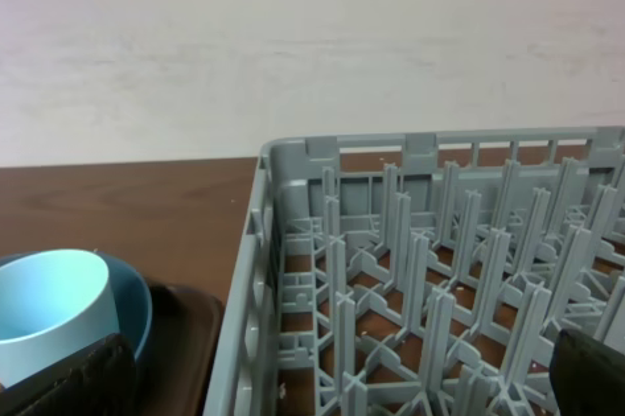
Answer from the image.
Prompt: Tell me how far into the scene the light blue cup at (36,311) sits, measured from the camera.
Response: 0.269 meters

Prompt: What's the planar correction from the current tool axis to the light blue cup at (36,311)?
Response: left by 0.189 meters / down by 0.098 meters

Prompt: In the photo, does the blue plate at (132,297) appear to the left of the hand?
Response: yes

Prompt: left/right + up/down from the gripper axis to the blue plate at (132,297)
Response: left by 0.143 meters / down by 0.109 meters

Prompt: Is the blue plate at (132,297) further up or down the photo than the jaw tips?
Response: up

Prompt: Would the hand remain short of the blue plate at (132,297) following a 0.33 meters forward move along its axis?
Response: no

